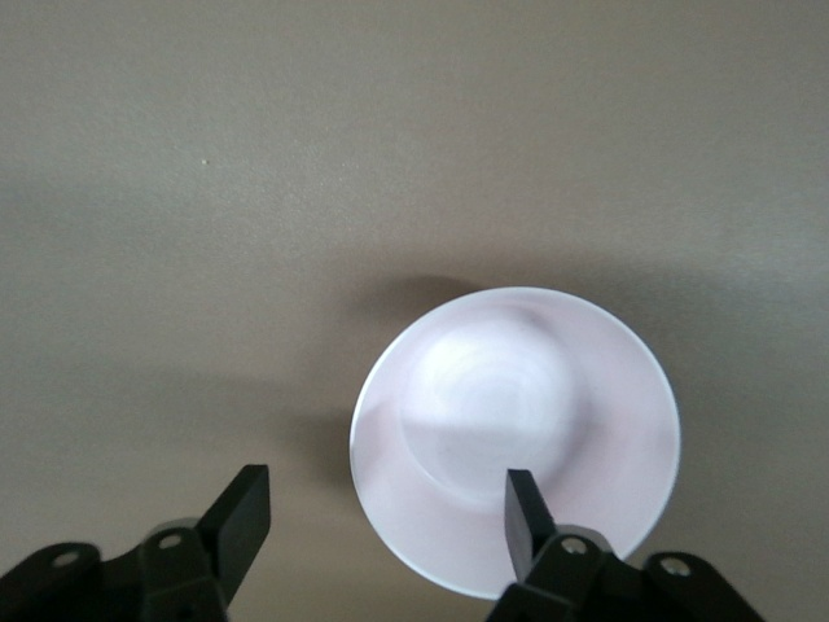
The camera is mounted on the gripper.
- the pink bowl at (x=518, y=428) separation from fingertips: 8.4 centimetres.
